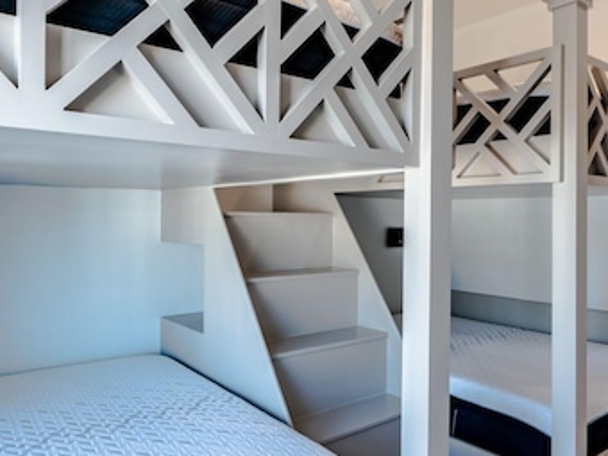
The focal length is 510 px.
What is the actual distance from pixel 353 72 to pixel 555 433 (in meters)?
1.44

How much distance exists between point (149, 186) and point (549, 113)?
5.16ft

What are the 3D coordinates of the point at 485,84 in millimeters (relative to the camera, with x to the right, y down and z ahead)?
(1322, -1042, 3634)

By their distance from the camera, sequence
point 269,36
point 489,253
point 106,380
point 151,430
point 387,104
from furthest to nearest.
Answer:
point 489,253
point 106,380
point 151,430
point 387,104
point 269,36

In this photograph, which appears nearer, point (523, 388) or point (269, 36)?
point (269, 36)

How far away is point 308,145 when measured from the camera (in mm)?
986

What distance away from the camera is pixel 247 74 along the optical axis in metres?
0.93

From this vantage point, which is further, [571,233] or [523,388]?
[523,388]

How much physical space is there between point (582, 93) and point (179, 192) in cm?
158

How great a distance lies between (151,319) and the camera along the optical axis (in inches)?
92.7

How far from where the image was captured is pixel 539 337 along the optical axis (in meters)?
2.84

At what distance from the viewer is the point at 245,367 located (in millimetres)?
1769

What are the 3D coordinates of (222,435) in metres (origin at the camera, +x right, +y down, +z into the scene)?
(-0.22, 0.56, 1.41)

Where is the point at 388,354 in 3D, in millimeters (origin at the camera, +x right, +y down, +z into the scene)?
(336, 494, 2007)

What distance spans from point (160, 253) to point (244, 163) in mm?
1315

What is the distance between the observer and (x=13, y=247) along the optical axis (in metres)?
2.04

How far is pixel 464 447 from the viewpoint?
2.07 meters

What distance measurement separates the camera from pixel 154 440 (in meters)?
1.38

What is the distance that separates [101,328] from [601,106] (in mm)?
2225

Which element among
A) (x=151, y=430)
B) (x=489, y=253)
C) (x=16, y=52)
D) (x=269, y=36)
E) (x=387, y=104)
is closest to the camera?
(x=16, y=52)

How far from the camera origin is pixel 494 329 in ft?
9.92

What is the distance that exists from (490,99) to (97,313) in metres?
1.87

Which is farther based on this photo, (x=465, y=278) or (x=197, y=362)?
(x=465, y=278)
